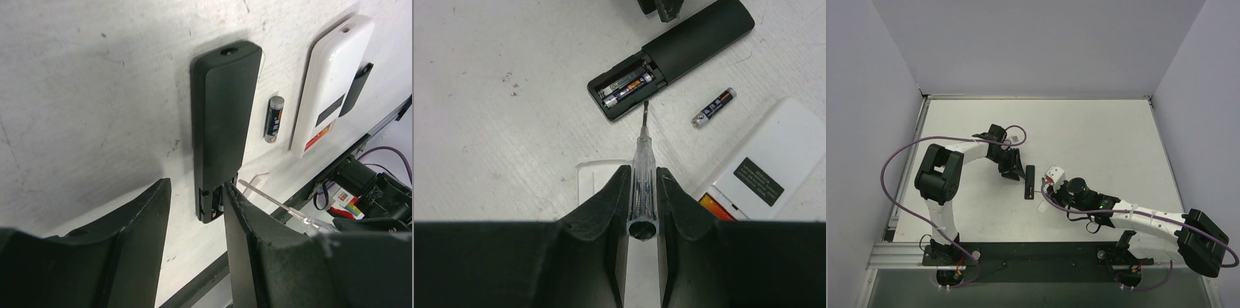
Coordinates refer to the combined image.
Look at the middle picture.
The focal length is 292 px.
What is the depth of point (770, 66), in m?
0.251
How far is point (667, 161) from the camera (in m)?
0.231
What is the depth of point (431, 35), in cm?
24.4
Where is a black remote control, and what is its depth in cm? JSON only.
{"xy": [698, 35], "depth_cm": 24.0}
